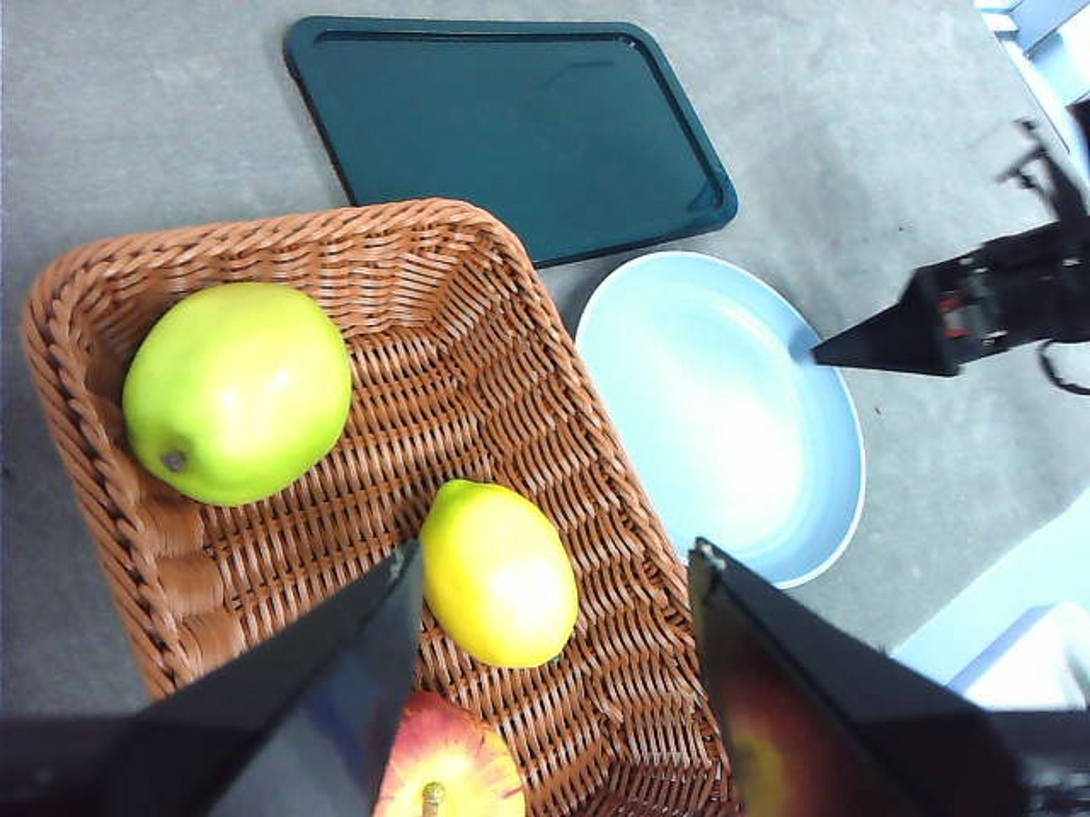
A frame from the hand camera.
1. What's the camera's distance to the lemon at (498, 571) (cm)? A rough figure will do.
approx. 29 cm
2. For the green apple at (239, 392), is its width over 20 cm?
no
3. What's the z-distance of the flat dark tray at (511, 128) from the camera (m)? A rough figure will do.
approx. 0.47 m
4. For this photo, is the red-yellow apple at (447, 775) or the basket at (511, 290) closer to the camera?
the red-yellow apple
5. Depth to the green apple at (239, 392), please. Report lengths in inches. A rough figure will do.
approx. 10 in
